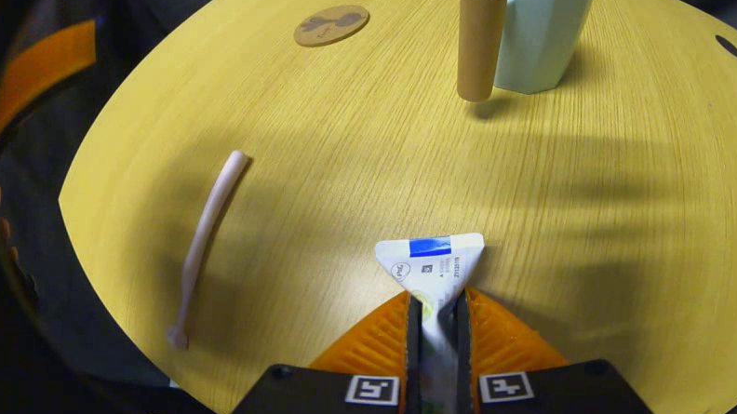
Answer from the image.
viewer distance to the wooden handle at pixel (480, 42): 11.7 cm.
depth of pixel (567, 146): 15.6 cm.
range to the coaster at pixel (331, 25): 25.4 cm.
